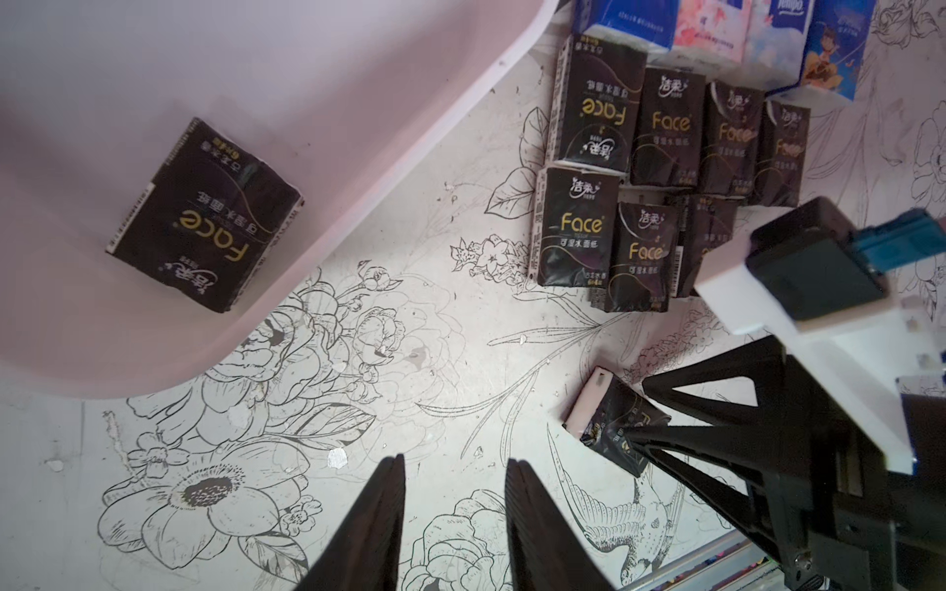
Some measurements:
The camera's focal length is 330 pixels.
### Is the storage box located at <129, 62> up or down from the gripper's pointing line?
up

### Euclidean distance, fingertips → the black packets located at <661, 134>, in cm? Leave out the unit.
20.6

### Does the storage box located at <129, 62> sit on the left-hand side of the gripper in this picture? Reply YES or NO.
YES

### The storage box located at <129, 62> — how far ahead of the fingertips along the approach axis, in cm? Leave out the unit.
10.7

